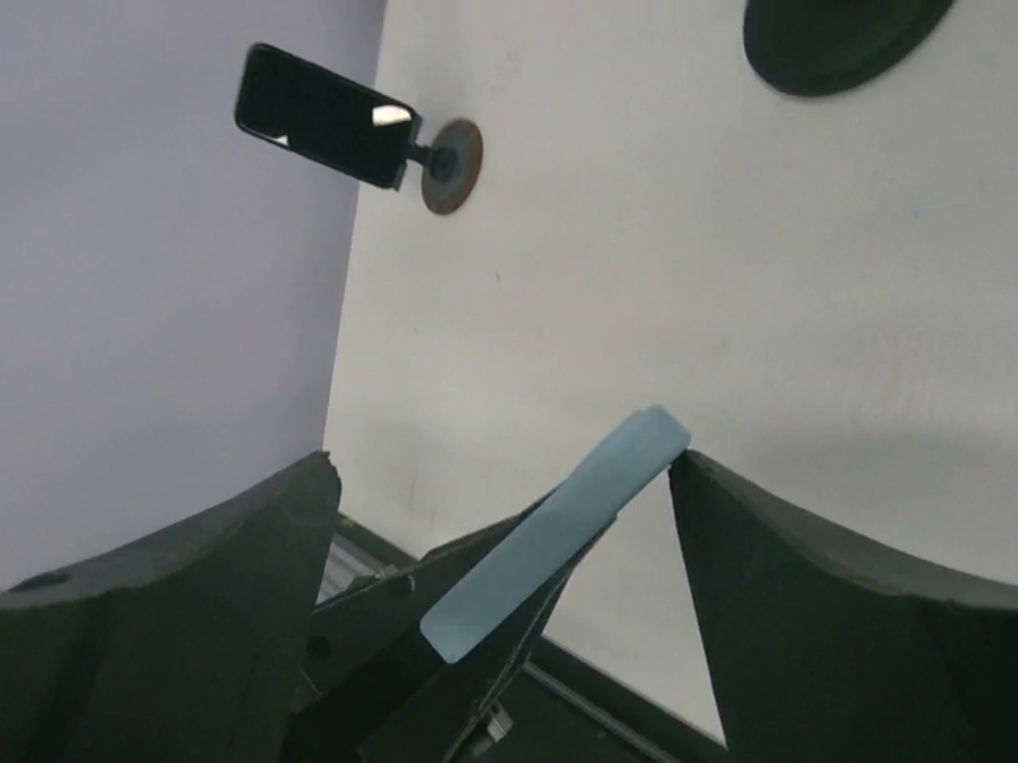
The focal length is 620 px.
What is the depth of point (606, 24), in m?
0.473
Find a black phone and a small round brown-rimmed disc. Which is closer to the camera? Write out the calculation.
Black phone: at (320, 115), depth ≈ 53.1 cm
Small round brown-rimmed disc: at (462, 135), depth ≈ 58.6 cm
Depths: 53.1 < 58.6
Closer to the camera: black phone
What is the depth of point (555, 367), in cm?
48.1
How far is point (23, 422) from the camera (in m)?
0.628
